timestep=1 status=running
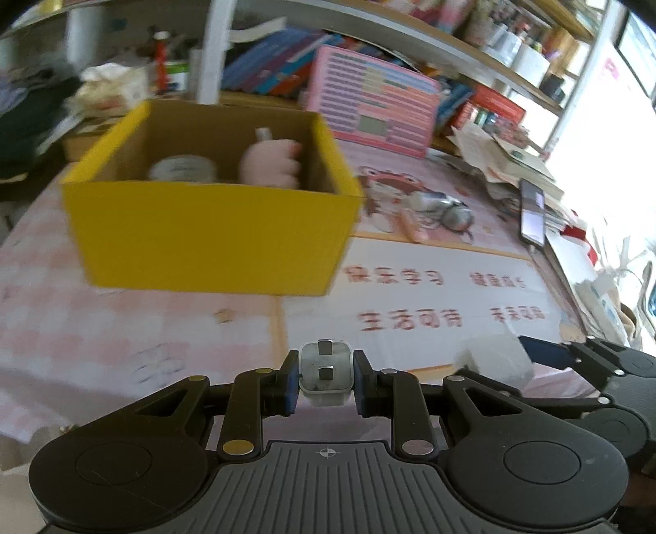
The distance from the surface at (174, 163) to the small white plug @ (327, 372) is 351 millimetres.
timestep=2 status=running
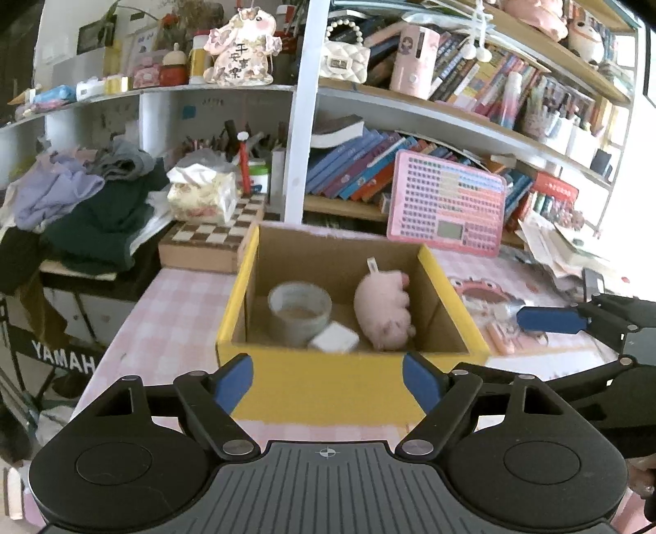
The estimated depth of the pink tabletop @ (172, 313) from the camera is 398 millimetres.
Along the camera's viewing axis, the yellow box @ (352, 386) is 256 millimetres out.
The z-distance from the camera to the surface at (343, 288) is 449 millimetres.
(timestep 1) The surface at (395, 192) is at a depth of 485 millimetres.
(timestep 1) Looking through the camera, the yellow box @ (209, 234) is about 222 millimetres away.
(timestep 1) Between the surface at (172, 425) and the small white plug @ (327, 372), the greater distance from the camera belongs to the small white plug @ (327, 372).
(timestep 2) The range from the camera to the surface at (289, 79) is 567 millimetres.
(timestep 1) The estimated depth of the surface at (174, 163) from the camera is 338 millimetres.
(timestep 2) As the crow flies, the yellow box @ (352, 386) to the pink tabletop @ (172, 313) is 286 millimetres.
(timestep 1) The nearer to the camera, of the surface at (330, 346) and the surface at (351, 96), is the surface at (330, 346).
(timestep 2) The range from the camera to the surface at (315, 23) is 437 millimetres.
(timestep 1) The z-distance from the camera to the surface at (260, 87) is 601 millimetres.
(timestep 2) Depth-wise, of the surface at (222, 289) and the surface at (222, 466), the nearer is the surface at (222, 466).
